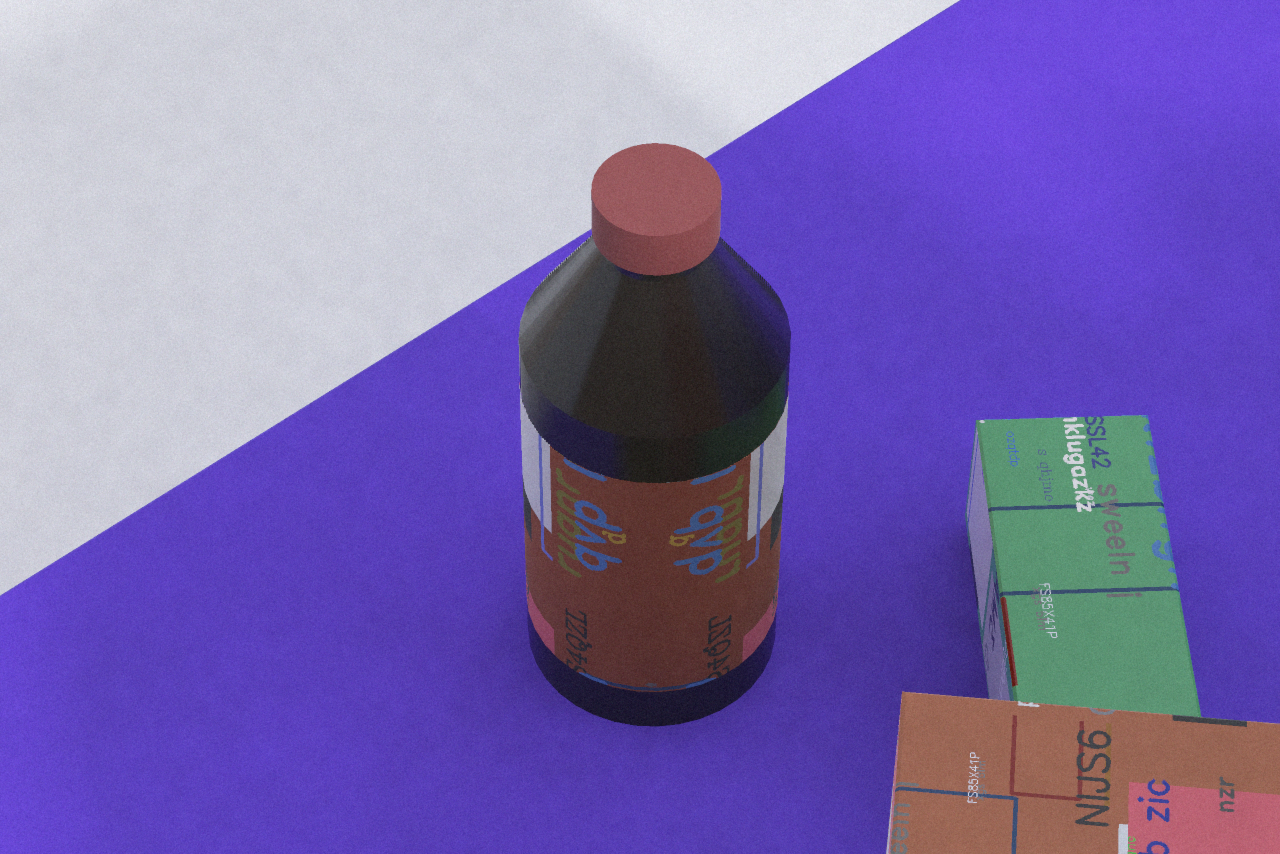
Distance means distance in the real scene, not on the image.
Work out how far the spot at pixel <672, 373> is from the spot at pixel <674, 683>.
Around 0.110 m, point to point.

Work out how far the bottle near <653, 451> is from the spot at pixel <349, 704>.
Around 0.135 m, point to point.

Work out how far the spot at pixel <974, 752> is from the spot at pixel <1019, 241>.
Around 0.375 m, point to point.

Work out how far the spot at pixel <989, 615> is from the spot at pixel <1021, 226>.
Around 0.163 m, point to point.

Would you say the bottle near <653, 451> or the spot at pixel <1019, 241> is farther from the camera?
The spot at pixel <1019, 241>, by depth.

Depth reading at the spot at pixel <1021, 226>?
Approximately 1.049 m.

